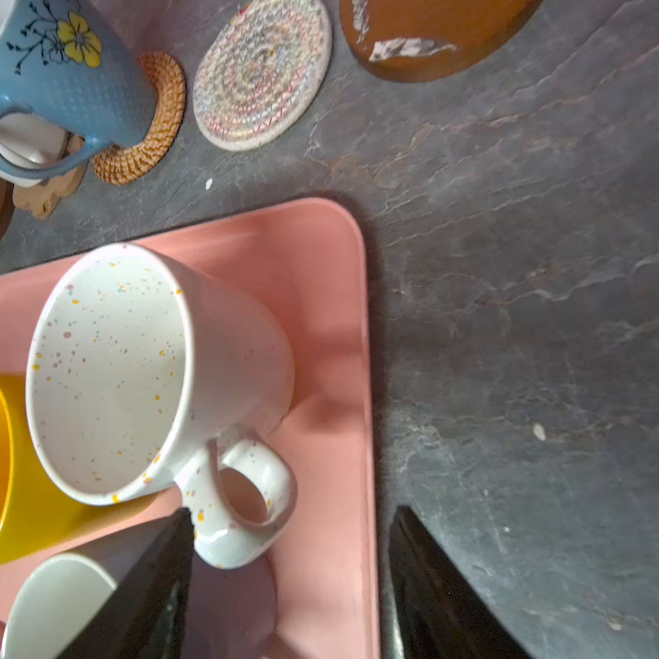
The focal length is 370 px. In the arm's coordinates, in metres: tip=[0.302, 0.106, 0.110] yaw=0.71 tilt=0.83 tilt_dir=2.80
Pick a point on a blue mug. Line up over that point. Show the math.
Blue mug: at (41, 51)
Spot straight below the gripper: (371, 479)
Gap right in the image ≈ -0.150 m
Gap up in the image ≈ 0.213 m
Image right, in the arm's axes = (cos(yaw), sin(yaw)) = (cos(0.71), sin(0.71)) = (0.758, 0.652)
Image up, in the arm's axes = (-sin(yaw), cos(yaw)) = (-0.652, 0.758)
Move = gap right × image right + gap up × image up = -0.150 × (0.758, 0.652) + 0.213 × (-0.652, 0.758) = (-0.253, 0.064) m
New position = tip + move = (0.302, 0.106) + (-0.253, 0.064) = (0.049, 0.170) m
Distance to move = √((-0.253)² + 0.064²) = 0.261 m
Lined up already (within 0.02 m)? 0.261 ≥ 0.02, so no
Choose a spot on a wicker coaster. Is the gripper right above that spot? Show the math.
Wicker coaster: at (122, 166)
Spot straight below the gripper: (371, 479)
Gap right in the image ≈ -0.190 m
Gap up in the image ≈ 0.210 m
Image right, in the arm's axes = (cos(yaw), sin(yaw)) = (cos(0.71), sin(0.71)) = (0.758, 0.652)
Image up, in the arm's axes = (-sin(yaw), cos(yaw)) = (-0.652, 0.758)
Move = gap right × image right + gap up × image up = -0.190 × (0.758, 0.652) + 0.210 × (-0.652, 0.758) = (-0.281, 0.035) m
New position = tip + move = (0.302, 0.106) + (-0.281, 0.035) = (0.021, 0.141) m
Distance to move = √((-0.281)² + 0.035²) = 0.283 m
Lined up (within 0.02 m)? 0.283 ≥ 0.02, so no
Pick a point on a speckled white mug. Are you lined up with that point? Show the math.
Speckled white mug: at (158, 380)
Spot straight below the gripper: (371, 479)
Gap right in the image ≈ -0.118 m
Gap up in the image ≈ 0.044 m
Image right, in the arm's axes = (cos(yaw), sin(yaw)) = (cos(0.71), sin(0.71)) = (0.758, 0.652)
Image up, in the arm's axes = (-sin(yaw), cos(yaw)) = (-0.652, 0.758)
Move = gap right × image right + gap up × image up = -0.118 × (0.758, 0.652) + 0.044 × (-0.652, 0.758) = (-0.118, -0.044) m
New position = tip + move = (0.302, 0.106) + (-0.118, -0.044) = (0.184, 0.062) m
Distance to move = √((-0.118)² + (-0.044)²) = 0.126 m
Lined up (within 0.02 m)? 0.126 ≥ 0.02, so no
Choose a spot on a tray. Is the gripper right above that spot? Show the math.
Tray: at (286, 252)
Spot straight below the gripper: (371, 479)
Gap right in the image ≈ -0.045 m
Gap up in the image ≈ 0.113 m
Image right, in the arm's axes = (cos(yaw), sin(yaw)) = (cos(0.71), sin(0.71)) = (0.758, 0.652)
Image up, in the arm's axes = (-sin(yaw), cos(yaw)) = (-0.652, 0.758)
Move = gap right × image right + gap up × image up = -0.045 × (0.758, 0.652) + 0.113 × (-0.652, 0.758) = (-0.108, 0.056) m
New position = tip + move = (0.302, 0.106) + (-0.108, 0.056) = (0.194, 0.162) m
Distance to move = √((-0.108)² + 0.056²) = 0.122 m
Lined up (within 0.02 m)? 0.122 ≥ 0.02, so no
